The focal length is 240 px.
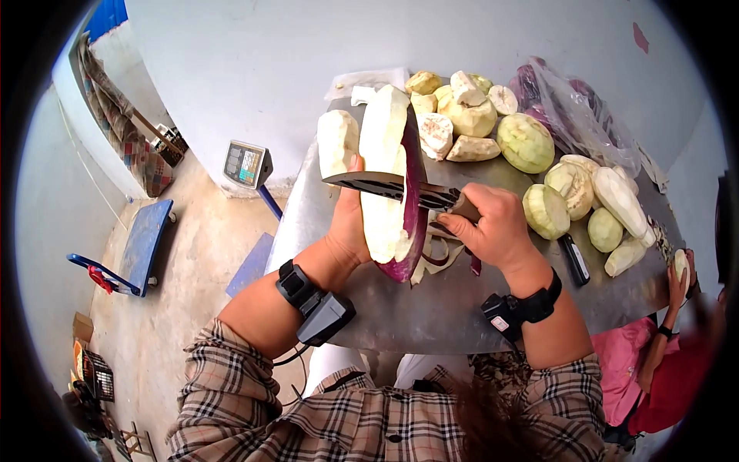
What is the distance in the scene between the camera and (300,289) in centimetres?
23.9

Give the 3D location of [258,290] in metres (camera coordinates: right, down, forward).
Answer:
(-0.132, 0.069, 0.241)

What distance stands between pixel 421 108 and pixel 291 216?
1.168 feet

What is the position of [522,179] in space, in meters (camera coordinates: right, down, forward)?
(0.320, -0.109, 0.426)

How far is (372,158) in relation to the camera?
23.3cm

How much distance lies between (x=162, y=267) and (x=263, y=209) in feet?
3.310

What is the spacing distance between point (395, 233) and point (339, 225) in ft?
0.207

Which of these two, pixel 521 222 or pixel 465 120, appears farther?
pixel 465 120

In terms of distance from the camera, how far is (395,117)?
0.227 metres

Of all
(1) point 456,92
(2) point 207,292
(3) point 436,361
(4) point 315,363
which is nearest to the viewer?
(1) point 456,92

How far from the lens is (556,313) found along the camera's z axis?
0.204 meters

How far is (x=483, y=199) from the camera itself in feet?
0.740

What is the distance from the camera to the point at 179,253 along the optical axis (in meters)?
1.249

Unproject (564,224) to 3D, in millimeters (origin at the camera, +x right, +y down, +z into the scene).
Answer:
(321, -10, 303)

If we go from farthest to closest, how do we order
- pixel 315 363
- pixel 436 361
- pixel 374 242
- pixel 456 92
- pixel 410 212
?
1. pixel 315 363
2. pixel 436 361
3. pixel 456 92
4. pixel 374 242
5. pixel 410 212

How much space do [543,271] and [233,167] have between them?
0.933m

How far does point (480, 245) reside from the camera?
9.00 inches

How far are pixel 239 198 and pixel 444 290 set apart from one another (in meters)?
1.565

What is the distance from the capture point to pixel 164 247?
1294 mm

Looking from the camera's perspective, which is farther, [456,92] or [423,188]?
[456,92]

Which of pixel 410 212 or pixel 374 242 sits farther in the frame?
pixel 374 242

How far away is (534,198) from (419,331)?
0.280 metres

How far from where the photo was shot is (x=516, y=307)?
0.783 feet
